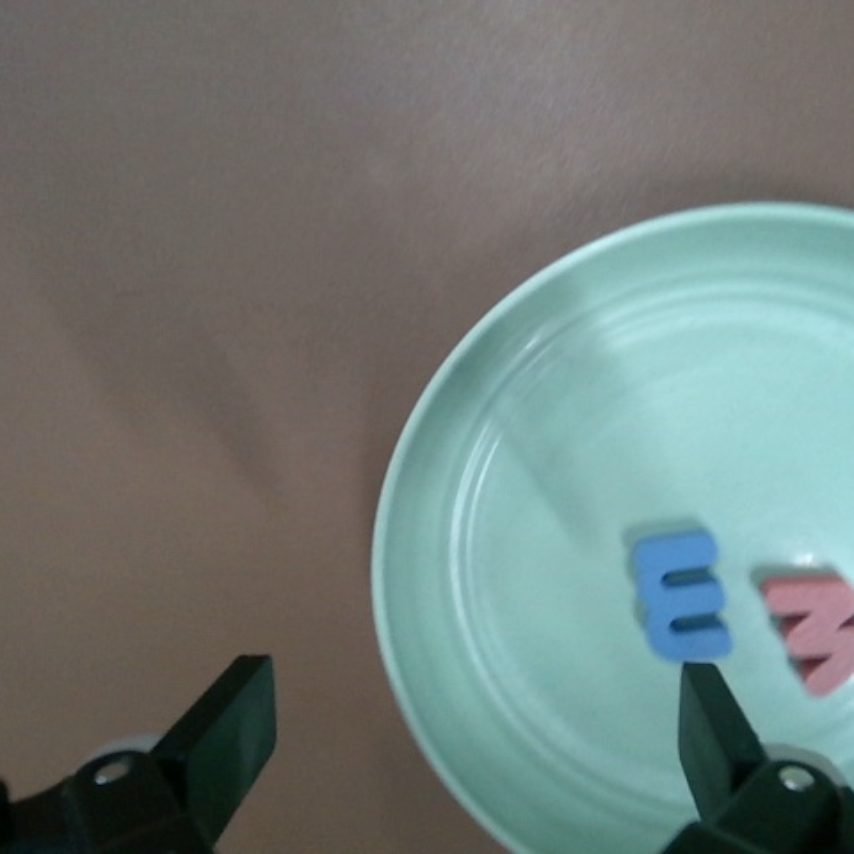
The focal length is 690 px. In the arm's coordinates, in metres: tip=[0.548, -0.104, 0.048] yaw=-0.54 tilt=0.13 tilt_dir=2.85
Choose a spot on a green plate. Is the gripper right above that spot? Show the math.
Green plate: at (813, 383)
Spot straight below the gripper: (506, 620)
Offset right in the picture ≈ 0.087 m
Offset up in the picture ≈ 0.072 m
Picture right, in the arm's axes = (cos(yaw), sin(yaw)) = (cos(-0.54), sin(-0.54)) = (0.858, -0.514)
Picture up, in the arm's axes = (-sin(yaw), cos(yaw)) = (0.514, 0.858)
Move = offset right × picture right + offset up × picture up = 0.087 × (0.858, -0.514) + 0.072 × (0.514, 0.858) = (0.112, 0.017) m
New position = tip + move = (0.548, -0.104) + (0.112, 0.017) = (0.660, -0.087) m
Length of the move = √(0.112² + 0.017²) = 0.113 m
Lined up (within 0.02 m)? 0.113 ≥ 0.02, so no
